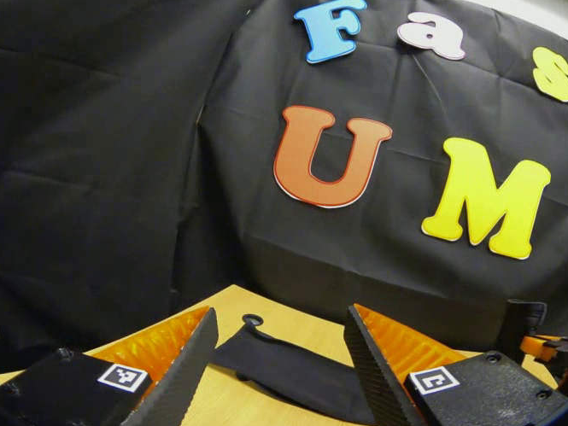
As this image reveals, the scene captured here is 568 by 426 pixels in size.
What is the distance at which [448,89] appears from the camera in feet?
1.927

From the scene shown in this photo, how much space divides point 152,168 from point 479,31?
1.188 metres

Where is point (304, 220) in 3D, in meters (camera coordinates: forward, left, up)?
(0.728, -0.055, -0.024)

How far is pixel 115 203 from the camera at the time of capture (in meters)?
0.719

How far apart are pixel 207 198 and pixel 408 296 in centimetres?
68.9

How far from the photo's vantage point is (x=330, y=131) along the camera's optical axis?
720mm

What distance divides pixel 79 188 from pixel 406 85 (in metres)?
0.992

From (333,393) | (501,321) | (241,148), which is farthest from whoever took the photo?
(241,148)

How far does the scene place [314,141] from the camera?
0.732 m

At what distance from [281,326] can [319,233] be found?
290 mm

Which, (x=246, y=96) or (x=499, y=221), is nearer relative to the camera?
(x=499, y=221)

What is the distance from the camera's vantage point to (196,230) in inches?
34.78

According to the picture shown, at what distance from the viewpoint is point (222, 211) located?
2.732ft

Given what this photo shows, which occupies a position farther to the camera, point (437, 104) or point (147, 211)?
point (147, 211)

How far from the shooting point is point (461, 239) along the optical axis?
58.8cm

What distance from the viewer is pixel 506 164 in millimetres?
531

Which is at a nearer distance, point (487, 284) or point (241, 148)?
point (487, 284)

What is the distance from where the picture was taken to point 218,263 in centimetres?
88.9

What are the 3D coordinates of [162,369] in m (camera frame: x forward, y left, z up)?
(0.082, 0.047, -0.070)

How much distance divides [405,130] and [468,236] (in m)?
0.357

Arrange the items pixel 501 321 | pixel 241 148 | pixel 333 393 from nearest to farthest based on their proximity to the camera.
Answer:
pixel 333 393, pixel 501 321, pixel 241 148

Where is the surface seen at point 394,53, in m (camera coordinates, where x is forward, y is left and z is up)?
(0.647, -0.335, 0.546)

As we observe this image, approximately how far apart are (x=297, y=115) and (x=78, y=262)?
855 mm
